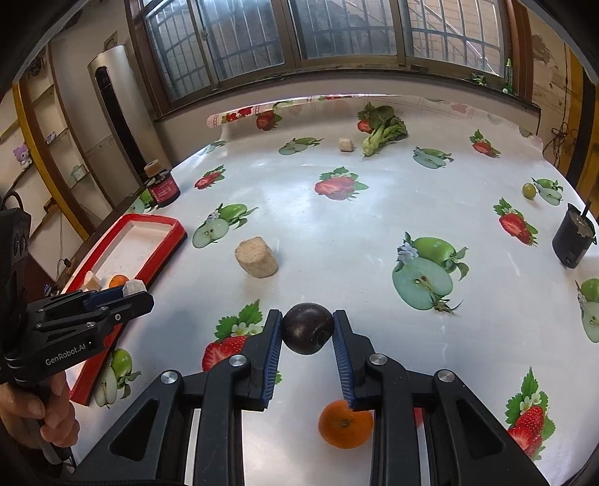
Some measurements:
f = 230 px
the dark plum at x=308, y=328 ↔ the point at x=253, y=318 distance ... 4 inches
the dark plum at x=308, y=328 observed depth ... 4 inches
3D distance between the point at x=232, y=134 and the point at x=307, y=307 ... 24 inches
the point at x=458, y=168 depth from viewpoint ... 12 inches
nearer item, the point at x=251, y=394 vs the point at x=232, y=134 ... the point at x=251, y=394
